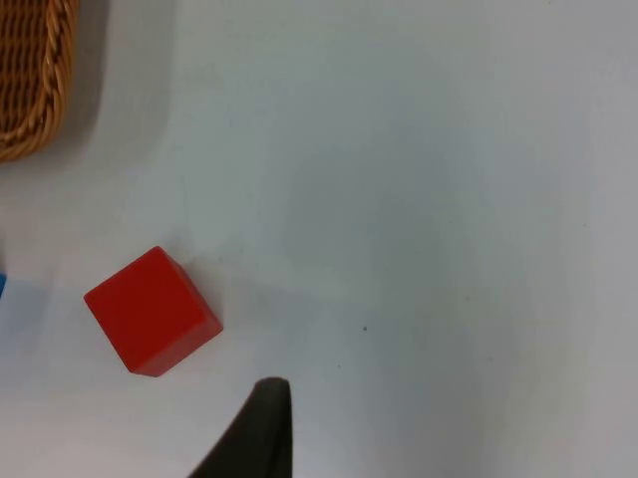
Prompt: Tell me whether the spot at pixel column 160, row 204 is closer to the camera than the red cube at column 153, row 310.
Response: No

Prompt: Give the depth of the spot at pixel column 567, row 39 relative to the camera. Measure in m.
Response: 0.413

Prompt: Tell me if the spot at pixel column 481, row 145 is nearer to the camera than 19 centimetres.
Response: No

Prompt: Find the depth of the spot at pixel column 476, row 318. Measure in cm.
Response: 36.4

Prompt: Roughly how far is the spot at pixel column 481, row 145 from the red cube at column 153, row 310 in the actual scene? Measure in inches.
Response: 9.0

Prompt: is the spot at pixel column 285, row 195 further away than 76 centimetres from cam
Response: No

